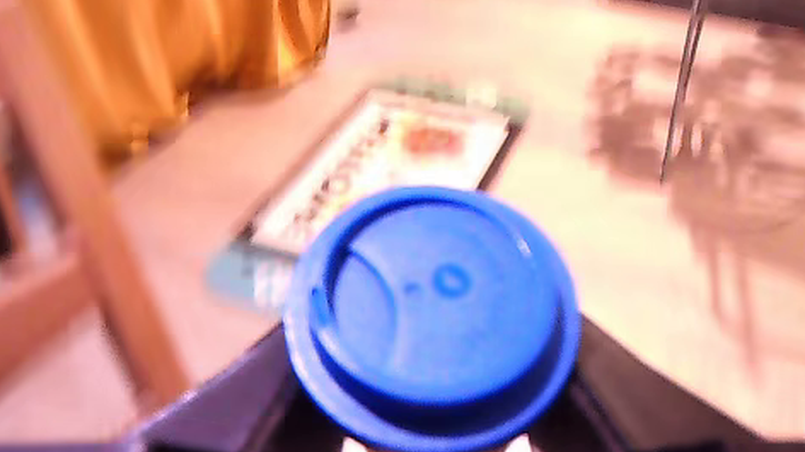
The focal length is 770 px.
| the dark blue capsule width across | 35 mm |
